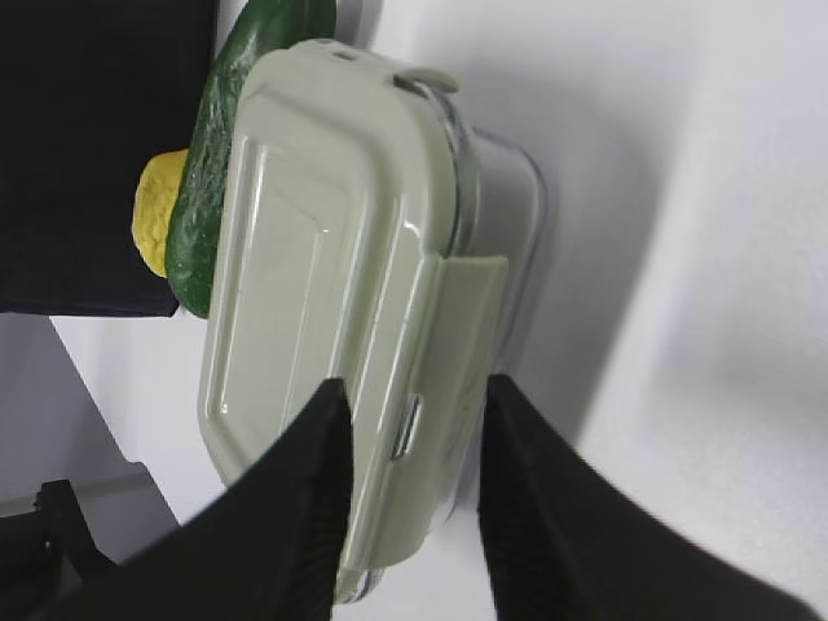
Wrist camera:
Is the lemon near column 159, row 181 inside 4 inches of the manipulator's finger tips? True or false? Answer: false
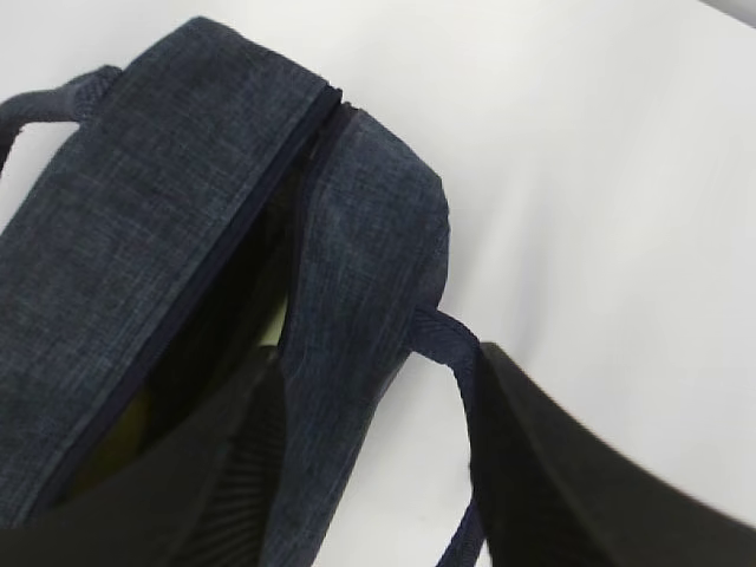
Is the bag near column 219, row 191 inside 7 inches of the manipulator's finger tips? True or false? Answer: true
